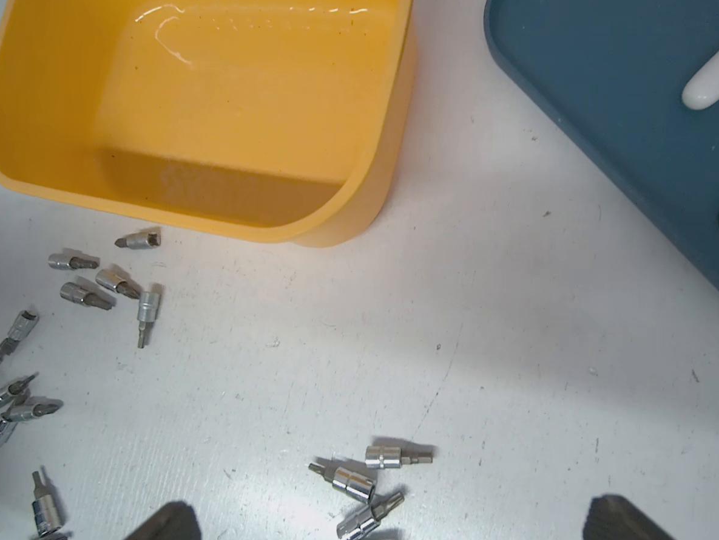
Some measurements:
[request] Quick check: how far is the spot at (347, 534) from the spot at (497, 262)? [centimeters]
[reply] 15.2
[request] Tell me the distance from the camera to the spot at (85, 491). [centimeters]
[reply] 24.8
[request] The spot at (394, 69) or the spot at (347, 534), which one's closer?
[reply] spot at (394, 69)
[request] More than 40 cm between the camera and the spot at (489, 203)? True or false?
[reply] False.
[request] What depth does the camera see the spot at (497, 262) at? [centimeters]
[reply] 21.5
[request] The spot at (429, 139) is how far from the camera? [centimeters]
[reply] 23.4
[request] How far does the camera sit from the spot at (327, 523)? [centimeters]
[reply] 21.3
